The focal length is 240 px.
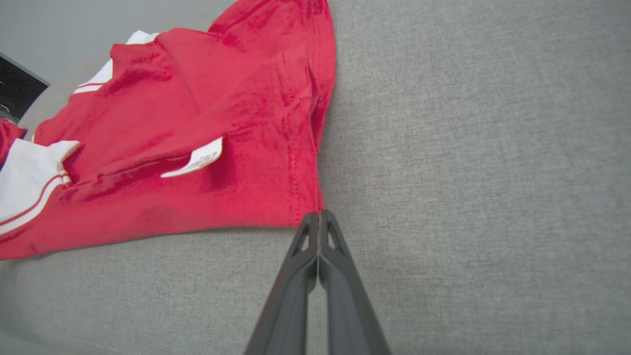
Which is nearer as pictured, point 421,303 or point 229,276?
point 421,303

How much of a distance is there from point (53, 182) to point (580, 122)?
0.40 meters

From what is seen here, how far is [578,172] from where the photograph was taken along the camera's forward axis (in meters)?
0.11

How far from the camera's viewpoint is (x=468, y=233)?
0.404ft

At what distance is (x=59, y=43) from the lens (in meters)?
0.70

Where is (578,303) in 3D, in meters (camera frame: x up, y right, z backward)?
(-0.048, 0.117, -0.101)

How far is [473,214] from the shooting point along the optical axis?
0.12 metres

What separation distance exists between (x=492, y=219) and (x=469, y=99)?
0.07 m

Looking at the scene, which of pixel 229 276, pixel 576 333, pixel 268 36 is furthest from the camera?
pixel 268 36

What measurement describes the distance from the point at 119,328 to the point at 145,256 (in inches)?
2.38

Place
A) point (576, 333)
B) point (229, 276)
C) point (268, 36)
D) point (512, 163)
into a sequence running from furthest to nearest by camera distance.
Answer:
point (268, 36) > point (229, 276) > point (512, 163) > point (576, 333)

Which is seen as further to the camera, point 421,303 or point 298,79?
point 298,79

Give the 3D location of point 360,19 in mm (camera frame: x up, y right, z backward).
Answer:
(143, 37, -193)

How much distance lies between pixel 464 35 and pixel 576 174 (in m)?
0.11

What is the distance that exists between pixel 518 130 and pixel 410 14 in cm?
11.9

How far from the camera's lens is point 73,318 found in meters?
0.20

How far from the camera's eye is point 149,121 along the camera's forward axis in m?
0.23

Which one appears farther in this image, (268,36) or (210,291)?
(268,36)

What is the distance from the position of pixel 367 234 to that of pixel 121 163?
20.6 cm

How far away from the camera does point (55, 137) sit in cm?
28.0

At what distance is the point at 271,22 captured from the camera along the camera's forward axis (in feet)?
0.69

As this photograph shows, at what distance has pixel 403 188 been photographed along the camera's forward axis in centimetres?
13.9

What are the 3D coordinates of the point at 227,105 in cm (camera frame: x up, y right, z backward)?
(6.7, -6.3, -17.6)
